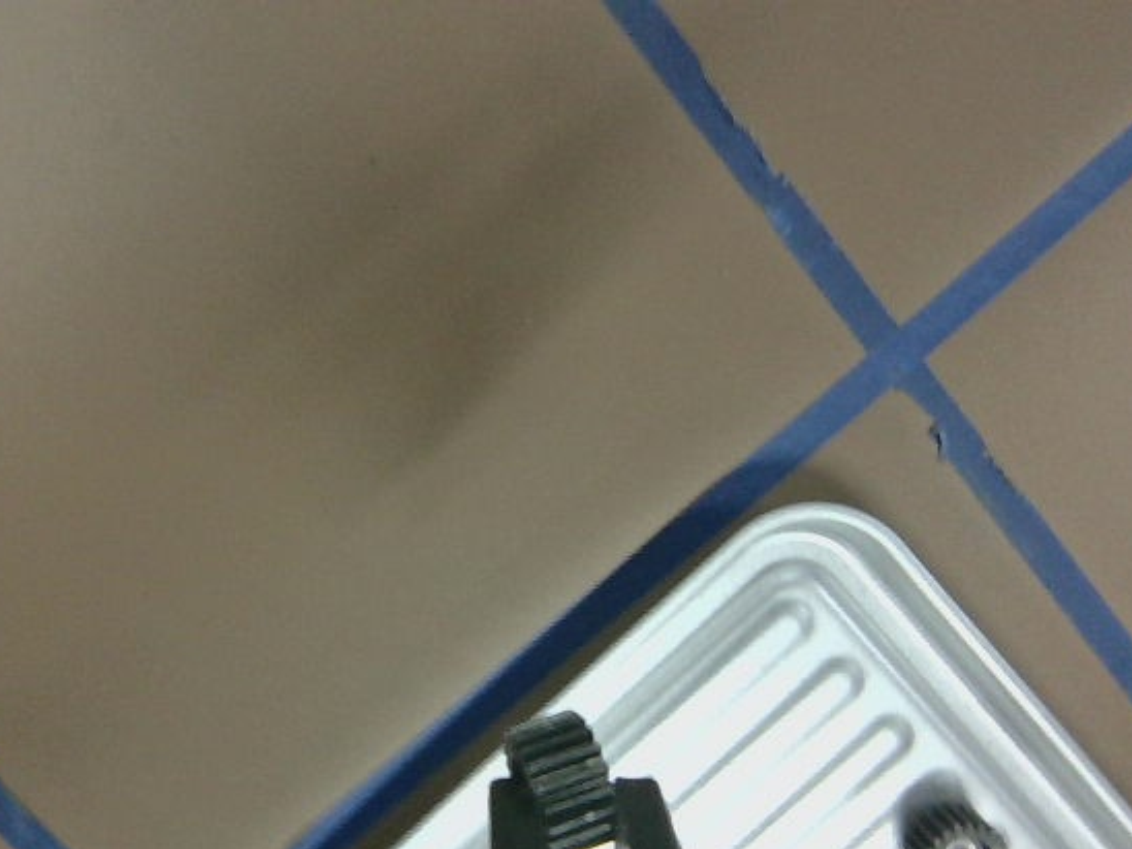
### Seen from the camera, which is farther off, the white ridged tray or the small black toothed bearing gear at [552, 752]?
The white ridged tray

